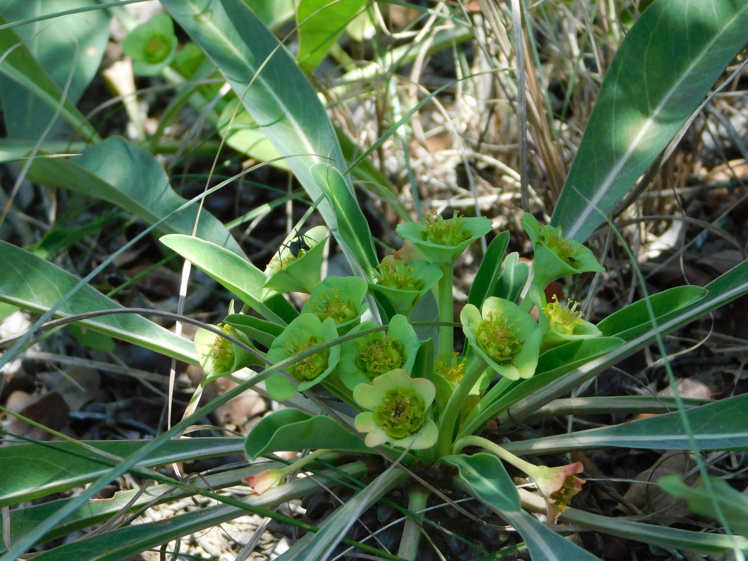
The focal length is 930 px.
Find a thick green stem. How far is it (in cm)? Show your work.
Position in the image: (457, 406)
Edge pixels: (438, 453), (478, 357)
Apparent span = sqrt((478 - 438)^2 + (453 - 357)^2) = 104 px
Physical span: about 2.4 cm
Depth = focal length * physical span / apparent span = 930 * 2.4 / 104 = 21.5 cm
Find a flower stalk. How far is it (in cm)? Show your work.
Position in the image: (541, 475)
Edge pixels: (462, 438), (574, 494)
Apparent span = sqrt((574 - 462)^2 + (494 - 438)^2) = 125 px
Physical span: about 2.7 cm
Depth = focal length * physical span / apparent span = 930 * 2.7 / 125 = 20.1 cm
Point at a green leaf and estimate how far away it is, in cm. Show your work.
Position in the image: (131, 188)
Edge pixels: (37, 159), (243, 252)
Apparent span = sqrt((243 - 37)^2 + (252 - 159)^2) = 226 px
Physical span: about 6.9 cm
Depth = focal length * physical span / apparent span = 930 * 6.9 / 226 = 28.4 cm
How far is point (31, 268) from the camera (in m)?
0.243
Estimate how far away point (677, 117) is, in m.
0.248
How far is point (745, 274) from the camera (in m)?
0.224
